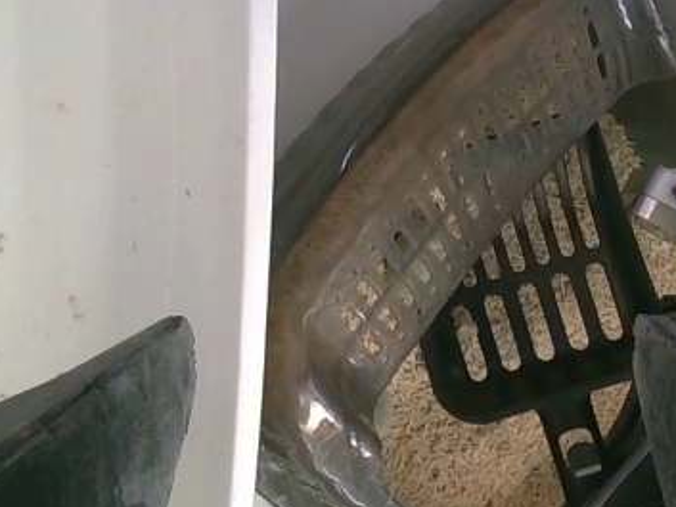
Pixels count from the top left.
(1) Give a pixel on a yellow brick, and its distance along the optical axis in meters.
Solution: This photo doesn't show any yellow brick.
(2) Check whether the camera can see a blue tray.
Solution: no
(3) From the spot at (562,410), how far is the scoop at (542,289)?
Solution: Looks like 0.050m.
